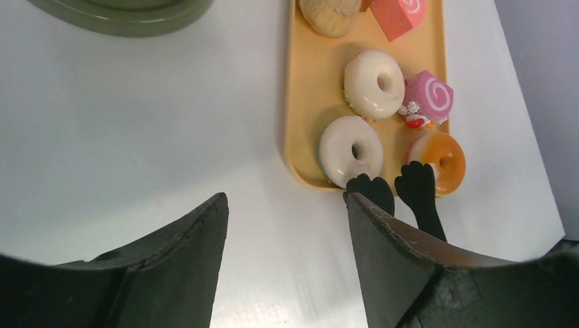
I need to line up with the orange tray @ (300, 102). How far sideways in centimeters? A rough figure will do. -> Should be 1 cm right.
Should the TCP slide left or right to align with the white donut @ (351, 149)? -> That's right.
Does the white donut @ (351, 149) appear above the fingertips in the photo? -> Yes.
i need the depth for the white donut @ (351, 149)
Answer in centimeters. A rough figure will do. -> Somewhere near 27 cm.
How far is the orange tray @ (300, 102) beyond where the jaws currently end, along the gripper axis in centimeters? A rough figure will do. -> Around 14 cm to go.
